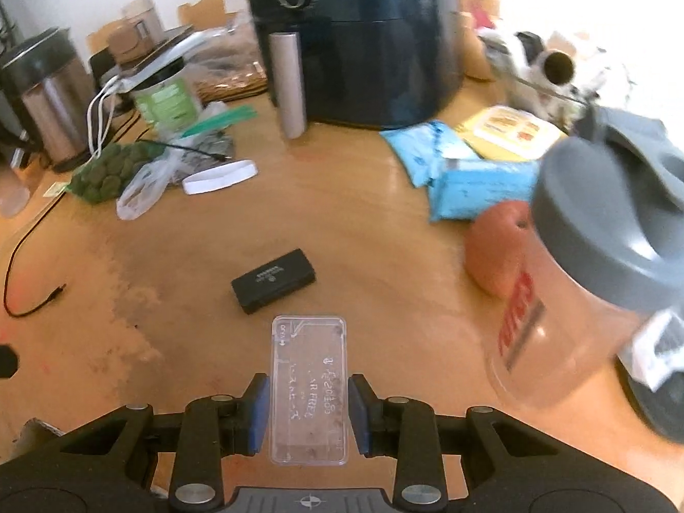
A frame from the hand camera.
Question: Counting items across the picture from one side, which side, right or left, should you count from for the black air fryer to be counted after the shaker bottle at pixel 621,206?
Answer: right

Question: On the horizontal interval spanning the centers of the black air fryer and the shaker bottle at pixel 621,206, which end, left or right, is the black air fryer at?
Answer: left

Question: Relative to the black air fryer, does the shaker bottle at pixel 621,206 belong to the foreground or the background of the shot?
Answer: the foreground

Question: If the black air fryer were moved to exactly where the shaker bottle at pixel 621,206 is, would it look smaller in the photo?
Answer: no

